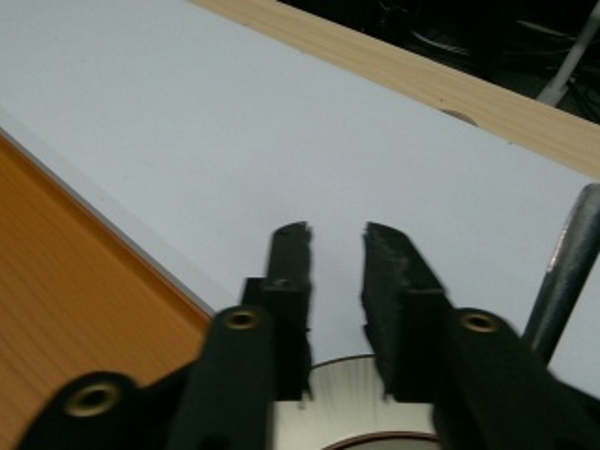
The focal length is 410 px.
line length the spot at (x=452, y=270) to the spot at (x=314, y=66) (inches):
8.8
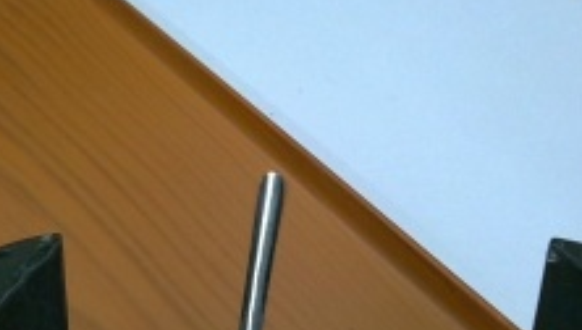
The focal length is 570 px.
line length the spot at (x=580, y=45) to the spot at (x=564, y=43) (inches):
0.3
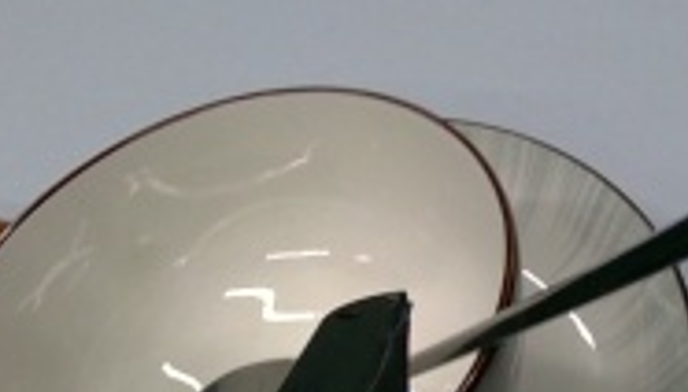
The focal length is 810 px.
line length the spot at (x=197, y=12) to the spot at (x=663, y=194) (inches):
9.4
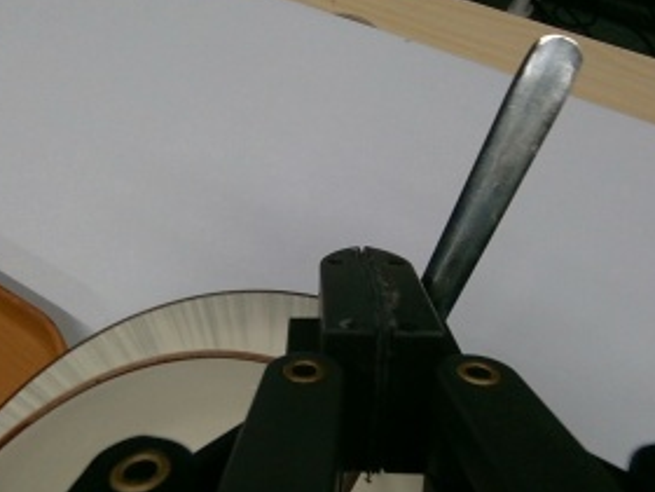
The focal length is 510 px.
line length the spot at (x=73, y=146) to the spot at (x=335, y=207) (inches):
5.3
